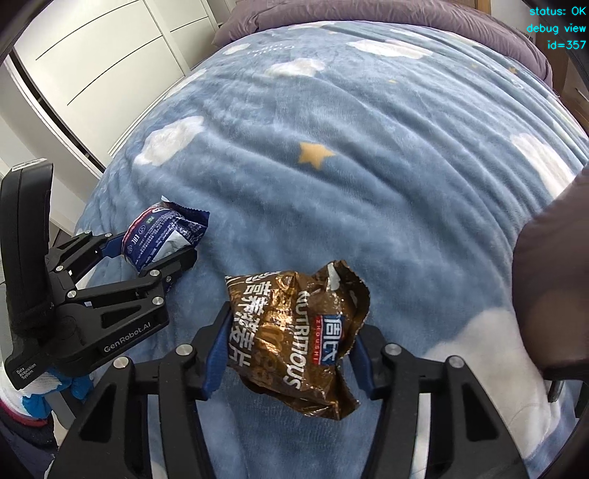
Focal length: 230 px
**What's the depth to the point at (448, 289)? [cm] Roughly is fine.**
Around 12cm.

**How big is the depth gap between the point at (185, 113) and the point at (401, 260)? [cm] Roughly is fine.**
Around 20cm.

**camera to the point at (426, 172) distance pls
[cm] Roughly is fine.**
Around 15cm.

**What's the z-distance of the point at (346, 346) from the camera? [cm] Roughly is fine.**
Around 9cm.

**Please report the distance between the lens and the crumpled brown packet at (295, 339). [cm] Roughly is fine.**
Around 9cm.

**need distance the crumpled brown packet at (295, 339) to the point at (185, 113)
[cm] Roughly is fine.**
Around 42cm.

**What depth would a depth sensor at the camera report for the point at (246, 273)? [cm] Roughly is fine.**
Around 16cm.

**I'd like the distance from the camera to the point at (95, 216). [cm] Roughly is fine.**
Around 29cm.

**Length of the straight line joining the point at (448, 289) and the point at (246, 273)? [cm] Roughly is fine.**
Around 14cm.

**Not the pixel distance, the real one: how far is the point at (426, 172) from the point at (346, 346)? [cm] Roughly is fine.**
Around 15cm.

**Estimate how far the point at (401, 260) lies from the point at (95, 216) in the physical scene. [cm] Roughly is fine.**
Around 45cm.

